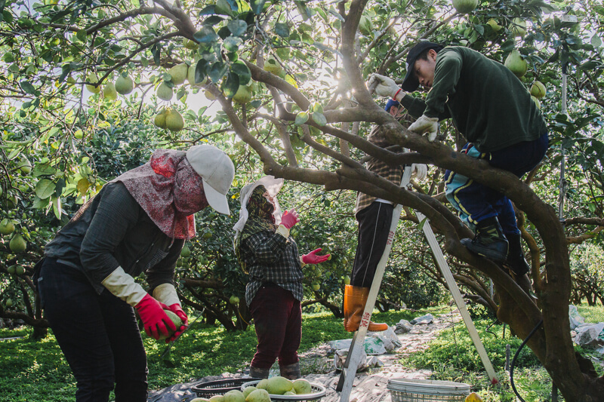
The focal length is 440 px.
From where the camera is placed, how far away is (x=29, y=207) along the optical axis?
5133 mm

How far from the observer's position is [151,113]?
23.9 ft

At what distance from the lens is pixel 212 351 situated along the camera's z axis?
7.43m

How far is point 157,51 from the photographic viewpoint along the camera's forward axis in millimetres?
2207

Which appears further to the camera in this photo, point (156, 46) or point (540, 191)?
point (540, 191)

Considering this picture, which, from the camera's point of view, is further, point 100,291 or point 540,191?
point 540,191

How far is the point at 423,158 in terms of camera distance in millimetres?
1968

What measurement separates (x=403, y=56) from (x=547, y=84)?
209cm

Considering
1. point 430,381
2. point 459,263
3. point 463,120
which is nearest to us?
point 463,120

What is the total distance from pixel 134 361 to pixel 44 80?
1765 mm

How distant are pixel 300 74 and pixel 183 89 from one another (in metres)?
0.90

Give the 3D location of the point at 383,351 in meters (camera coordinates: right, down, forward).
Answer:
(1.28, 2.39, 6.97)

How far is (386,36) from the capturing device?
3.82 m

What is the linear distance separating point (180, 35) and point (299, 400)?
176 cm

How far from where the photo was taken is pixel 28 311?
895 cm

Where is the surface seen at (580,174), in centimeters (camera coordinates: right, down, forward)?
(297, -28, 471)

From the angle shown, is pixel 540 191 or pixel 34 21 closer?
pixel 34 21

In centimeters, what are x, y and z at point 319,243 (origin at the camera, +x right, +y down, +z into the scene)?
(28, 67, 686)

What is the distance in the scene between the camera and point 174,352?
7273 mm

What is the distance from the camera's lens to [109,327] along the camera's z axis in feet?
6.97

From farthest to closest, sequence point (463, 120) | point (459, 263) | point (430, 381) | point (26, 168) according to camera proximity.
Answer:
point (459, 263) > point (26, 168) > point (430, 381) > point (463, 120)

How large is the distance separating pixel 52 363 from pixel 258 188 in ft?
15.2

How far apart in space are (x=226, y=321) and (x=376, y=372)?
18.6 ft
